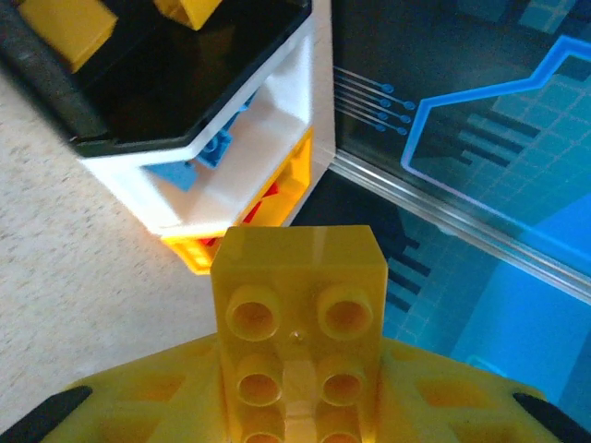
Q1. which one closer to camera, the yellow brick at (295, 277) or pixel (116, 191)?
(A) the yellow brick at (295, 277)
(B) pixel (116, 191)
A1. (A) the yellow brick at (295, 277)

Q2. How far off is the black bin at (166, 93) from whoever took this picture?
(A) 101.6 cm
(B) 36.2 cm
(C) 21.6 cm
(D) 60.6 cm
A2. (C) 21.6 cm

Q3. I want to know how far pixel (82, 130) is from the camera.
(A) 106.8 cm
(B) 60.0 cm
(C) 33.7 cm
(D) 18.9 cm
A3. (D) 18.9 cm

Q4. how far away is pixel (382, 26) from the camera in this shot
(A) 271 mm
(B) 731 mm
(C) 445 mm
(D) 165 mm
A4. (C) 445 mm

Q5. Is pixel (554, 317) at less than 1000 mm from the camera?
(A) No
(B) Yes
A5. (B) Yes

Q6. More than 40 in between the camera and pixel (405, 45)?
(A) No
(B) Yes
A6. (A) No

